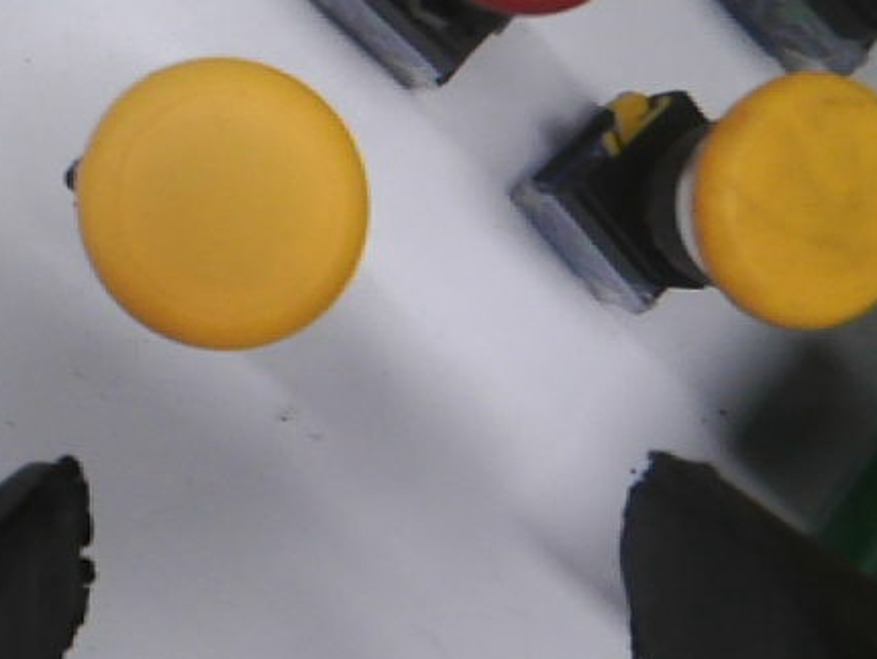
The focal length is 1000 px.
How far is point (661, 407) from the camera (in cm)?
22.9
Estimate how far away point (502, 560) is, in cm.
22.3
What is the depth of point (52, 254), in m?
0.198
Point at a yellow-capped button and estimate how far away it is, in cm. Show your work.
Position in the image: (223, 198)
Opposite edges: (78, 204), (366, 204)
Span in pixels = 366 - 78 = 288 px
Actual span ≈ 3.7 cm
Distance from the camera = focal length * actual span / span in pixels = 1000 * 3.7 / 288 = 12.8 cm
